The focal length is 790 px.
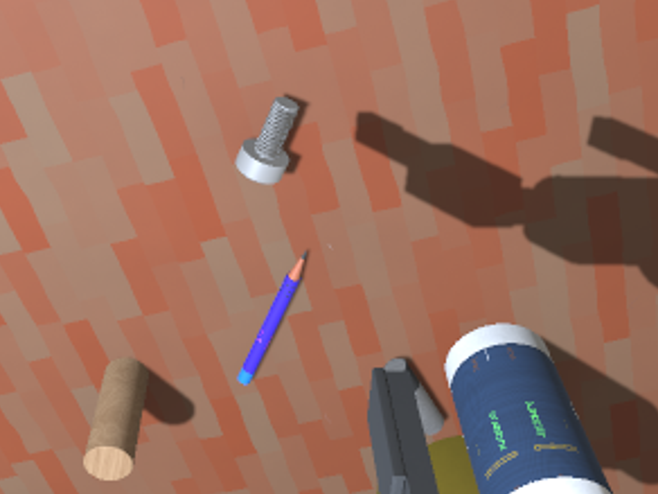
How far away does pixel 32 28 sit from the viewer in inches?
12.82

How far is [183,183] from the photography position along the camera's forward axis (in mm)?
377

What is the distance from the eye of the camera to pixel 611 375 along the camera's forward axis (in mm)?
470

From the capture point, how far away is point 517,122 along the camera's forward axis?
0.372 m

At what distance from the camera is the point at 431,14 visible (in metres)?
0.337

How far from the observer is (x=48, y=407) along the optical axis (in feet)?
1.500
